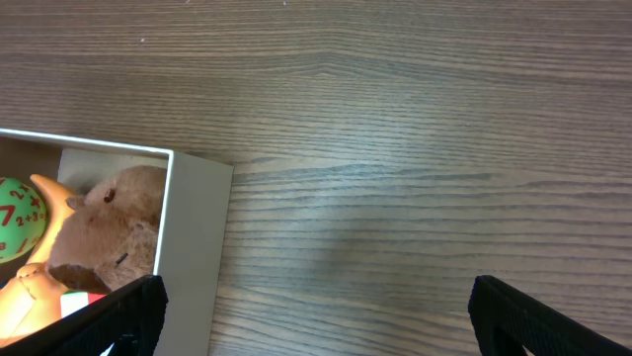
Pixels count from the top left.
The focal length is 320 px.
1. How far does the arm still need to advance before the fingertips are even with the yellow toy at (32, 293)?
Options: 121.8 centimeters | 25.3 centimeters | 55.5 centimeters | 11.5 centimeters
11.5 centimeters
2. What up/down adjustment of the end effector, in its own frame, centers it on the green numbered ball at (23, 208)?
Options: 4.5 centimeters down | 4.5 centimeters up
4.5 centimeters down
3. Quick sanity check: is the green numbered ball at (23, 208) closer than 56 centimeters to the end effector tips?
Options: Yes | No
Yes
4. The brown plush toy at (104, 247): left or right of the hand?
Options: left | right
left
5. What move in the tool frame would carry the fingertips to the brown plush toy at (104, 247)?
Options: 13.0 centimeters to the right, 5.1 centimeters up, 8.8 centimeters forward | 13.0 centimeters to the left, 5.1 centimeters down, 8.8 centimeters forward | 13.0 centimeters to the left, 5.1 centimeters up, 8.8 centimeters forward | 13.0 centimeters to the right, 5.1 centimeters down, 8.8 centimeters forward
13.0 centimeters to the left, 5.1 centimeters down, 8.8 centimeters forward
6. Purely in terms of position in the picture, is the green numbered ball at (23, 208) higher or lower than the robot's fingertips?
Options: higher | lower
higher
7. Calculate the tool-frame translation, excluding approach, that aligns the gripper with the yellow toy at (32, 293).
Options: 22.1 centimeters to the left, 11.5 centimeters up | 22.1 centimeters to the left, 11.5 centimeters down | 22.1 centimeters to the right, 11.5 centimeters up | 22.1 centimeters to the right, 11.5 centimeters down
22.1 centimeters to the left, 11.5 centimeters down
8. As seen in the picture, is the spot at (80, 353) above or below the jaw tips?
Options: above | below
below
